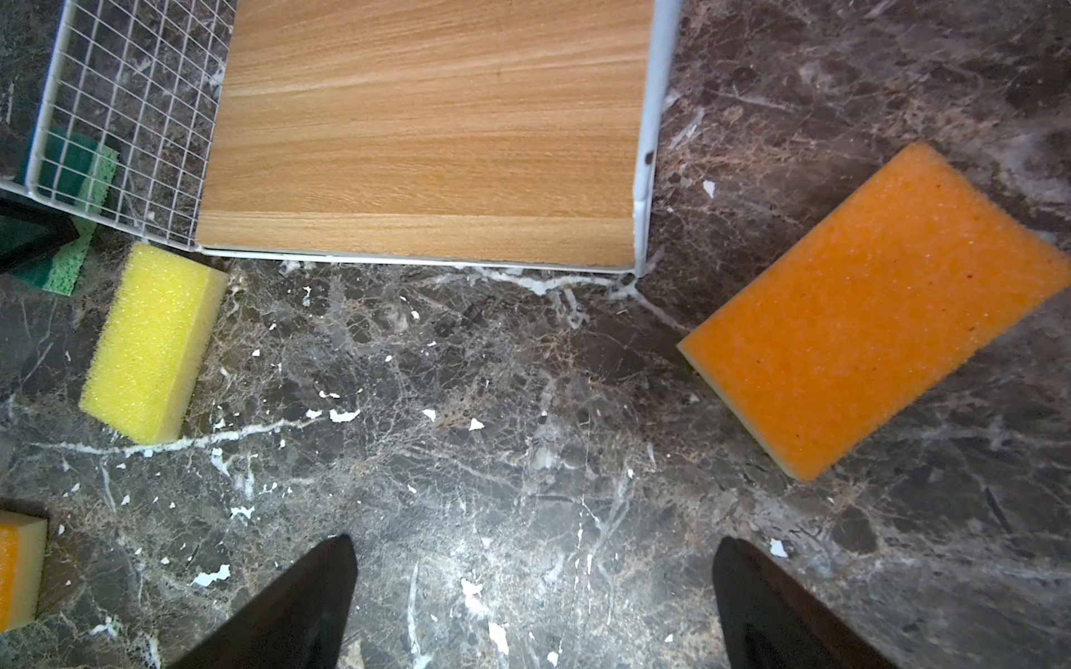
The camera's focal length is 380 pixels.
Straight-line distance, the orange rectangular foam sponge at (916, 272) to the yellow sponge at (162, 316): 40.4 cm.
The width across the yellow sponge at (162, 316) works out to 7.2 cm.
From the viewpoint of this photo, the orange rectangular foam sponge at (916, 272) is 14.4 cm away.
